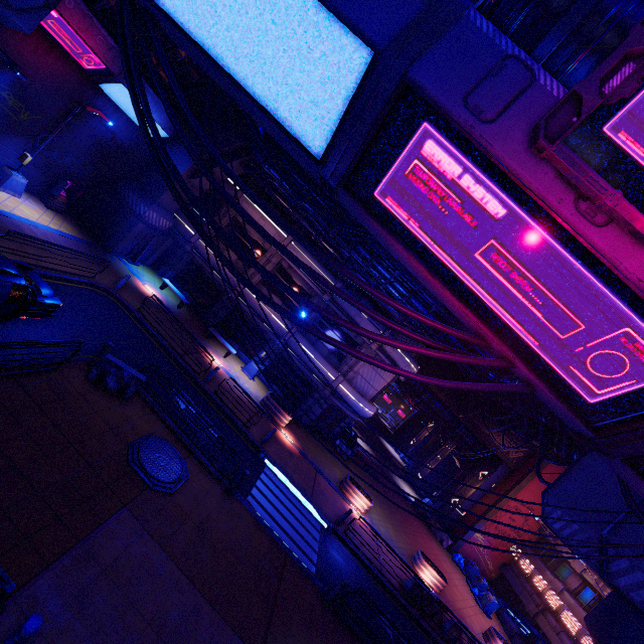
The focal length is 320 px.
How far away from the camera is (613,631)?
7.39m

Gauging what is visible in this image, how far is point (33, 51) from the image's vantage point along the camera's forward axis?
13648 millimetres

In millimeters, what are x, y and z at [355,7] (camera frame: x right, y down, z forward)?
(357, -3330, 3410)

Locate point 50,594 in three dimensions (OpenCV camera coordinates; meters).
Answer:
(-4.85, 4.87, 5.76)

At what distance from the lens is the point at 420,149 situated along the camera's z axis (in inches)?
145

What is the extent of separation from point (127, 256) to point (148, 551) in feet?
63.4

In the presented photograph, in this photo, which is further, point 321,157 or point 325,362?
point 325,362

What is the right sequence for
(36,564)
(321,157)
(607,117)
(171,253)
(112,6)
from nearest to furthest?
(607,117)
(321,157)
(36,564)
(112,6)
(171,253)

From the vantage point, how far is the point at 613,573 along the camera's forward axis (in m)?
7.95

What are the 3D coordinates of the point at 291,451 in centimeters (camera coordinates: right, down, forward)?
(-179, 753, 1875)

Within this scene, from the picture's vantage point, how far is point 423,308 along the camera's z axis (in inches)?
627

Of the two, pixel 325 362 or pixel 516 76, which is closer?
pixel 516 76

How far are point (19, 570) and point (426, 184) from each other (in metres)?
9.10

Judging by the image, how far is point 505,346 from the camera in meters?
4.13

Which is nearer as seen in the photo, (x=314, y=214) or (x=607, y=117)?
(x=607, y=117)

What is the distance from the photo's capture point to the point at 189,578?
26.3 feet

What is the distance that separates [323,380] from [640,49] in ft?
70.8

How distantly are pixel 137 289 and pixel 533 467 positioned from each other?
113 ft

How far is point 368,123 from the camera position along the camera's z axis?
3.79 meters

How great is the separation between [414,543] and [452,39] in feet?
91.1

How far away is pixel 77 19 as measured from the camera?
13.0 meters

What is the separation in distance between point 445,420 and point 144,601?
33151 millimetres

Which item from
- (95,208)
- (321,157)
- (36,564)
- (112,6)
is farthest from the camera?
(95,208)
